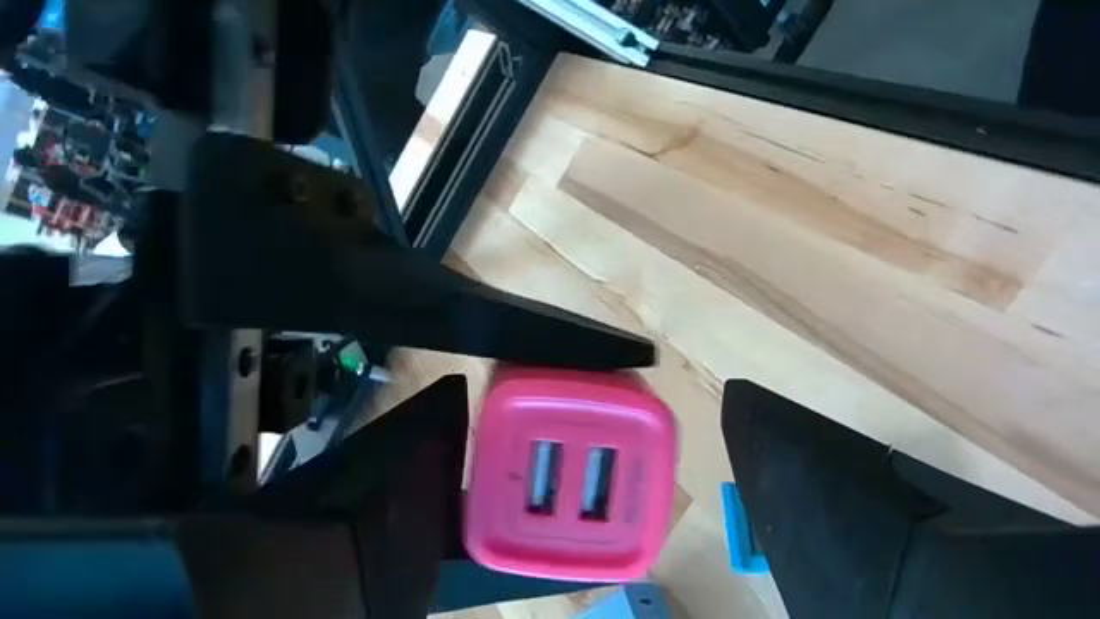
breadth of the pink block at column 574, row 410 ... 1.3 in.
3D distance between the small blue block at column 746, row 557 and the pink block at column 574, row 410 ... 6.7 in.
